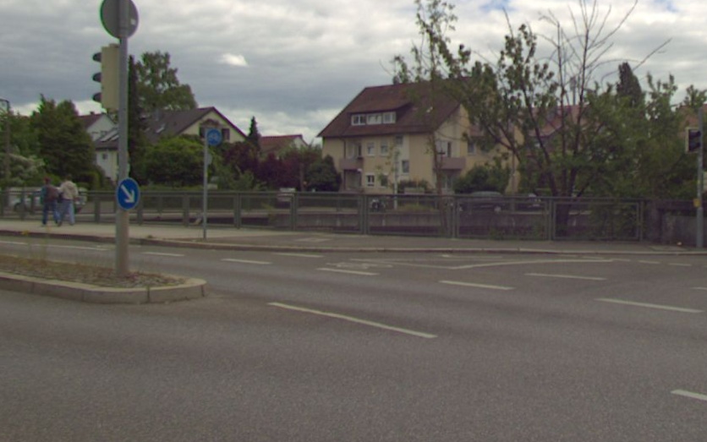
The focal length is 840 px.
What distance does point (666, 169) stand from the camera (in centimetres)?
2144

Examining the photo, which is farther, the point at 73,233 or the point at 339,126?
the point at 339,126

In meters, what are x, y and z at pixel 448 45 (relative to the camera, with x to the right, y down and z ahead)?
(2.56, -4.56, 22.16)

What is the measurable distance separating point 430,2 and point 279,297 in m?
11.9

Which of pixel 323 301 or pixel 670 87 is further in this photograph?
pixel 670 87

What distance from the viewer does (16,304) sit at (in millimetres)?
11207

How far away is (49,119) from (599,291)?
66.5 meters

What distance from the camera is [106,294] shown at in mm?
10699

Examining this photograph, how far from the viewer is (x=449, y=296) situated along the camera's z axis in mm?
11298

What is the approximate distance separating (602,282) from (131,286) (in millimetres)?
6984

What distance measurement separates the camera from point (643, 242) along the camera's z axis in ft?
69.5

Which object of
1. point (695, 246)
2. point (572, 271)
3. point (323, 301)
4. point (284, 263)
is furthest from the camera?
point (695, 246)

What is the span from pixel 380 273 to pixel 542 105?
9937 millimetres

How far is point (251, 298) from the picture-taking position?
37.2 feet

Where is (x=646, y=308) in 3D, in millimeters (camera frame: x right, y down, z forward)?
(3530, 1041, 9868)

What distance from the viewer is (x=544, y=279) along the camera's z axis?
13861 millimetres

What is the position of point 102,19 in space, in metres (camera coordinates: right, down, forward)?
(-3.22, -2.58, 11.44)

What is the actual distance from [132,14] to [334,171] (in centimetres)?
6692

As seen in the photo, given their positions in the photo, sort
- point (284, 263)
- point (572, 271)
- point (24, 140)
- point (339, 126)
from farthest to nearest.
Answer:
point (339, 126) > point (24, 140) > point (284, 263) > point (572, 271)

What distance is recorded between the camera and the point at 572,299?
10911mm

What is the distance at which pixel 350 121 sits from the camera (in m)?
77.6

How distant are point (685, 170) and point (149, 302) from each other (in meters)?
16.6

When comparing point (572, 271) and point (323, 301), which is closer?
point (323, 301)
